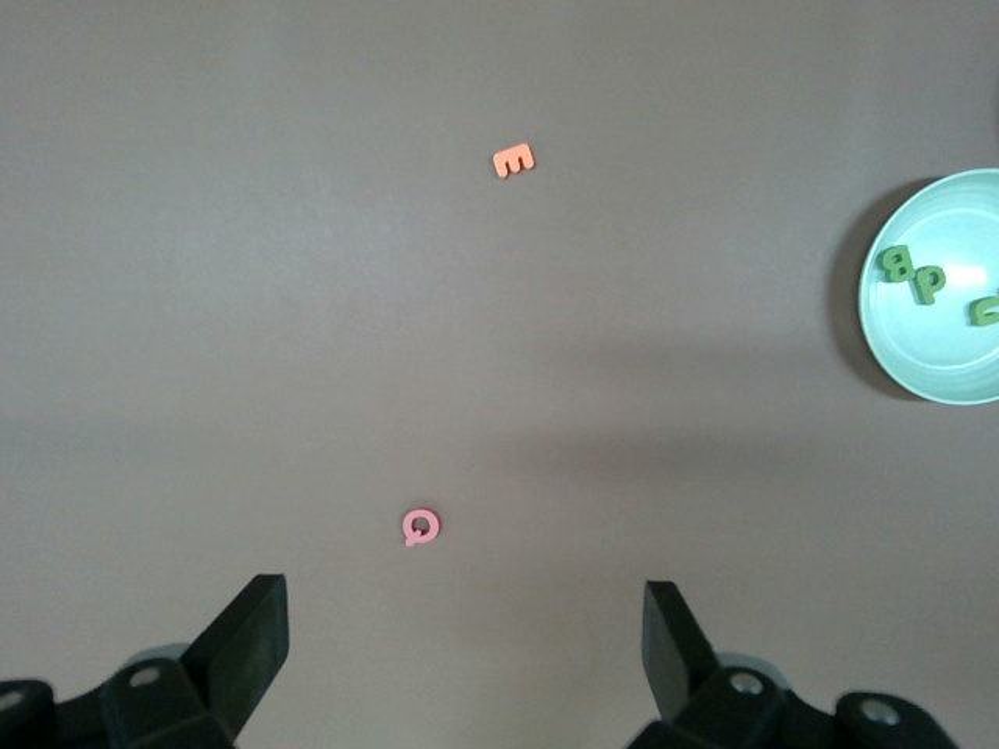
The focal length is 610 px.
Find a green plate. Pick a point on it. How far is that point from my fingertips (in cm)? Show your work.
Where the fingertips would meet: at (466, 609), depth ~ 16.4 cm
Green plate: at (954, 336), depth ~ 53.3 cm
Forward = object depth - fingertip depth = 53.3 - 16.4 = 36.9 cm
Right of the fingertips ~ 41.1 cm
Down from the fingertips ~ -10.2 cm
Distance = sqrt(forward**2 + right**2 + down**2) = sqrt(36.9**2 + 41.1**2 + (-10.2)**2) = 56.2 cm
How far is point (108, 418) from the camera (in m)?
0.540
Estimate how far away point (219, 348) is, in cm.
53.3
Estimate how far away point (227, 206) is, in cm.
51.5
